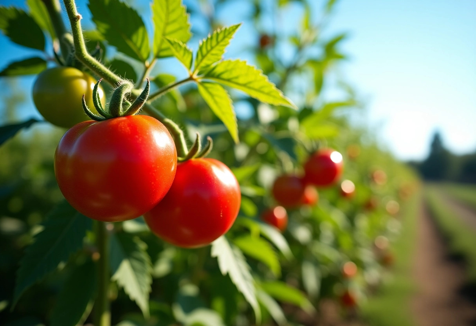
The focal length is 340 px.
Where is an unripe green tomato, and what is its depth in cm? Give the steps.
Pixel: (64, 95)
Edge pixels: (33, 93), (104, 98)
Size in pixels = sqrt((104 - 33)^2 + (98 - 93)^2) = 71 px
True size ≈ 4.5 cm
Distance = focal length * true size / size in pixels = 340 * 4.5 / 71 = 21.5 cm
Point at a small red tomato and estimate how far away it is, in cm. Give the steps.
Pixel: (116, 167)
Edge pixels: (56, 179), (176, 153)
Size in pixels = sqrt((176 - 56)^2 + (179 - 153)^2) = 123 px
True size ≈ 6.1 cm
Distance = focal length * true size / size in pixels = 340 * 6.1 / 123 = 16.9 cm
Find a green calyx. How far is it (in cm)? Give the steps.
Pixel: (116, 102)
Edge pixels: (83, 109), (148, 96)
Size in pixels = sqrt((148 - 83)^2 + (109 - 96)^2) = 66 px
True size ≈ 3.4 cm
Distance = focal length * true size / size in pixels = 340 * 3.4 / 66 = 17.5 cm
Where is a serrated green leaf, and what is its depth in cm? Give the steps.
Pixel: (51, 246)
Edge pixels: (13, 304), (78, 213)
Size in pixels = sqrt((78 - 13)^2 + (304 - 213)^2) = 112 px
True size ≈ 7.6 cm
Distance = focal length * true size / size in pixels = 340 * 7.6 / 112 = 23.1 cm
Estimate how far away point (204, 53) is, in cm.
20.4
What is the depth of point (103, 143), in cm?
16.3
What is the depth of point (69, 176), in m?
0.166
